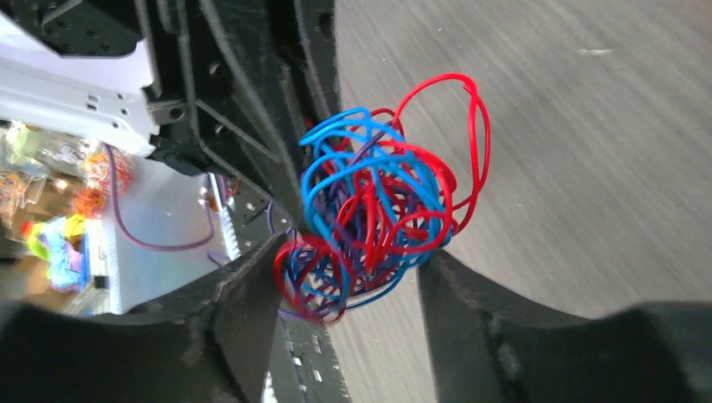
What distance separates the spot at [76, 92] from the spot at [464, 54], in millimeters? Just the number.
413

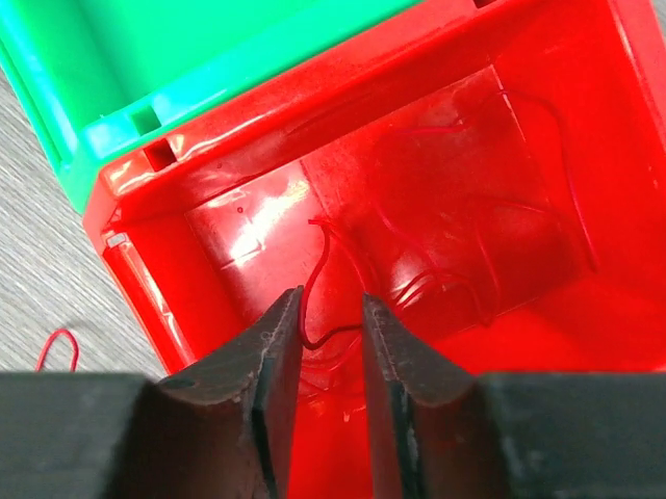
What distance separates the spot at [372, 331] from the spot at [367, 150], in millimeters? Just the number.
101

